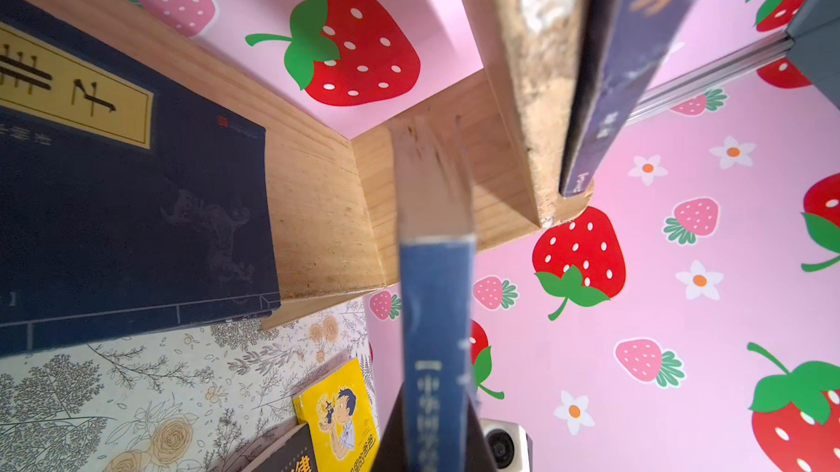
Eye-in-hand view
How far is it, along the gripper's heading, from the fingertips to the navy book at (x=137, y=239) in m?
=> Still 0.072 m.
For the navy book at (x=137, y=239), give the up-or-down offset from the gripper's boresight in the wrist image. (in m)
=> Roughly 0.007 m up.
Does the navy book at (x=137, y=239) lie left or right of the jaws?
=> Should be left.
